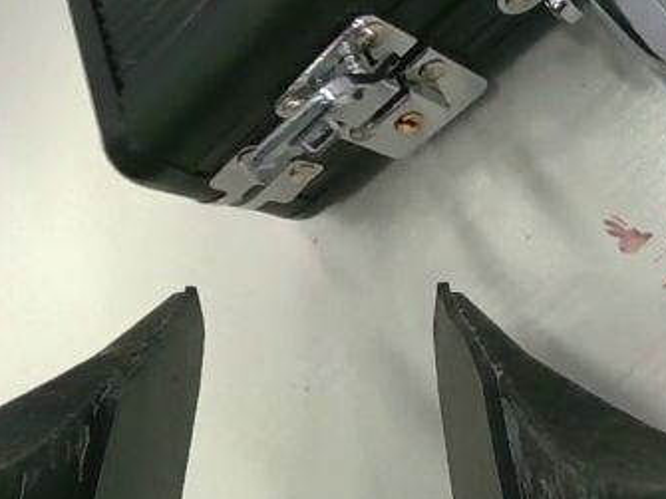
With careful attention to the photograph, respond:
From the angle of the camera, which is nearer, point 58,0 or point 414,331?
point 414,331

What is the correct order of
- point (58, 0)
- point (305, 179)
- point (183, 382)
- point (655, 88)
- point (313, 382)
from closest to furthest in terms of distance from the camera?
point (183, 382)
point (655, 88)
point (305, 179)
point (313, 382)
point (58, 0)

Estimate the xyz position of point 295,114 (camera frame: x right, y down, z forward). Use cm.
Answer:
(-0.7, -2.7, 15.4)

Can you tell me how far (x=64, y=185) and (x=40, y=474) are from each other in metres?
0.243

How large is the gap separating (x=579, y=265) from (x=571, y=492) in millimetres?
105

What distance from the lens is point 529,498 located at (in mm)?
74

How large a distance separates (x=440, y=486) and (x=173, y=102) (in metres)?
0.101

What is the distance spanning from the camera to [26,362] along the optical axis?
0.983 ft

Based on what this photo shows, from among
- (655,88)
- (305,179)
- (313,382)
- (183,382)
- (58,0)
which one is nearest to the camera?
(183,382)

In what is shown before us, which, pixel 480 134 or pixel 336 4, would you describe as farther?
pixel 480 134

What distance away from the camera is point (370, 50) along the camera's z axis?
5.70 inches

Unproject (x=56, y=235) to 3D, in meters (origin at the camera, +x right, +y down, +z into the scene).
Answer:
(-0.105, -0.006, 0.298)

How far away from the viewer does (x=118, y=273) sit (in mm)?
268

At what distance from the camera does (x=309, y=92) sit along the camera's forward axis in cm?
15.0

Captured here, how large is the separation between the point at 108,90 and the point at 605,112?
105mm

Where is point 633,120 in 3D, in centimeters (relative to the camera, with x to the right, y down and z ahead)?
(6.1, -2.6, 15.6)

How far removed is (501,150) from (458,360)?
0.072 m

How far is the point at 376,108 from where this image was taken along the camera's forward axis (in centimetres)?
15.3

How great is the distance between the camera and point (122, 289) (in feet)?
0.871

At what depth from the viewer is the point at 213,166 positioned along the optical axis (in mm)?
164

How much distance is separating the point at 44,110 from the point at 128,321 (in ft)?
0.362

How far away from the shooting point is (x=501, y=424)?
3.46 inches

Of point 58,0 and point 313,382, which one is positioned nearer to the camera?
point 313,382
